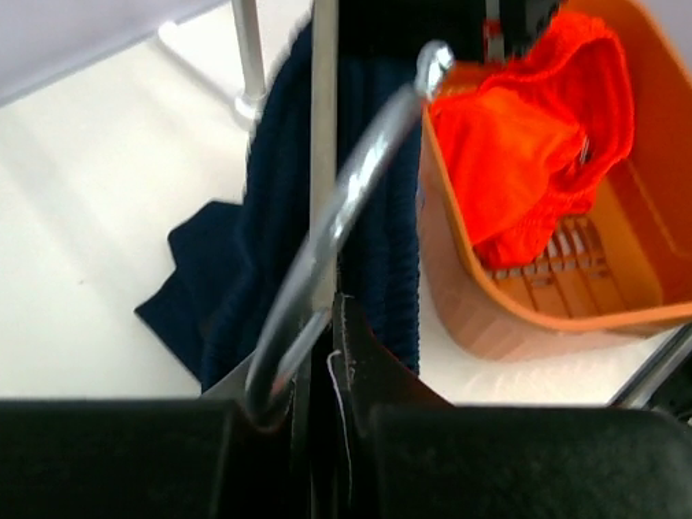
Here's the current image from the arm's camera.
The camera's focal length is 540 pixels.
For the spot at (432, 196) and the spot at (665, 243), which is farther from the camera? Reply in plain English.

The spot at (665, 243) is the more distant one.

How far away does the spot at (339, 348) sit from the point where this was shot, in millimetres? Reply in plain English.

Its depth is about 103 mm.

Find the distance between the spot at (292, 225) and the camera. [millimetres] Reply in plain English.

I'd estimate 188 mm.

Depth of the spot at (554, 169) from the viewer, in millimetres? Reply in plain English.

The depth is 520 mm.

